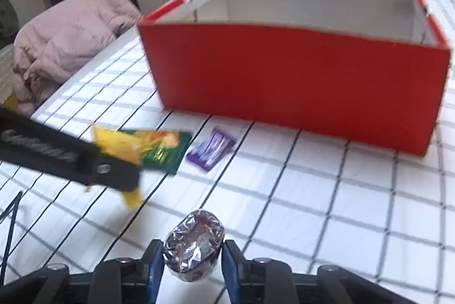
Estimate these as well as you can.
Q1. Could the gripper sweep through the whole right half of the photo and hit the part of the red box @ column 345, row 57?
A1. yes

Q2. Suppose a gap were cut just big enough for the dark foil sweet @ column 191, row 248 to drop through. Could the red box @ column 345, row 57 be dropped through it?
A2. no

Q3. Which word should not go in the gap of 'in real life, the dark foil sweet @ column 191, row 248 is ___ than the red box @ column 345, row 57', smaller or bigger?
A3. bigger

